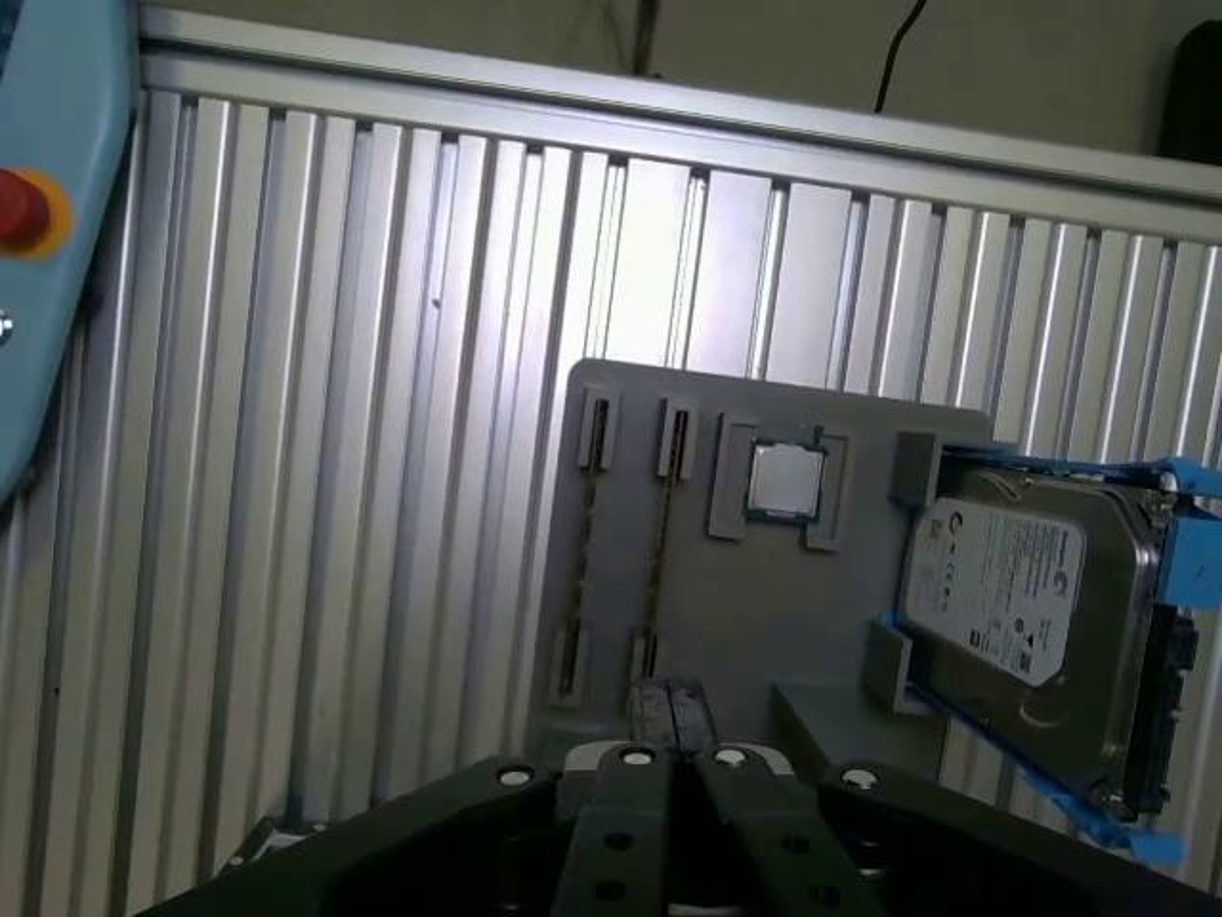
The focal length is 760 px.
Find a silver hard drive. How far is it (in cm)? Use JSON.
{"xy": [1033, 593], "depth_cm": 26.5}
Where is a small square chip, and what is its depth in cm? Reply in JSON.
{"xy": [779, 482], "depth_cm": 34.6}
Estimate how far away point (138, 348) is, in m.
0.347
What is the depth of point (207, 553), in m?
0.355
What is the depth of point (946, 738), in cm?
37.9
